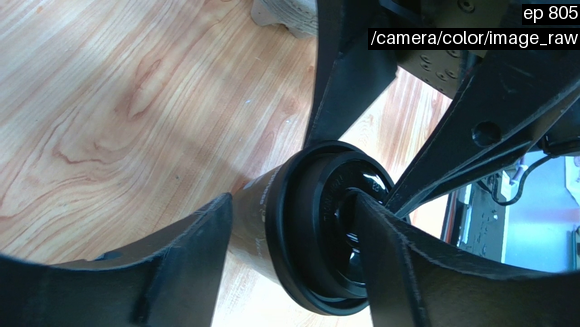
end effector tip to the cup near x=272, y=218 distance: 2.0 cm
